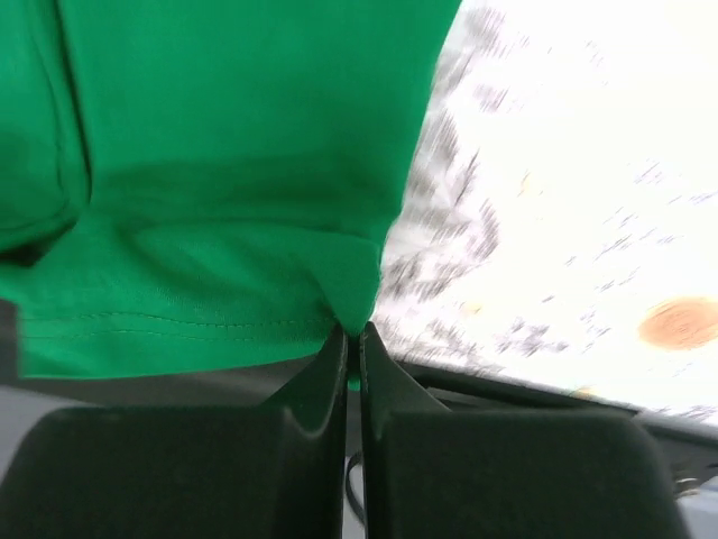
- Which is closer: point (665, 176), point (495, 19)?
- I'd say point (495, 19).
- Distance of point (72, 520) relative to point (665, 176)?
- Somewhere around 7.4 in.
- Is point (72, 520) nearer the camera than point (238, 122), or is it the reverse?
- Point (72, 520).
- Distance of point (370, 32) from the lens?
- Roughly 5.2 in from the viewpoint.
- distance camera point (123, 211)
- 6.5 in.
- Depth reading at point (103, 373)?
- It's about 6.2 in away.
- Calculate the distance from point (495, 19) to point (370, 32).
- About 1.5 in.
- What is the true 3D distance from point (123, 211) to point (238, 122)?
- I'd say 2.2 in.
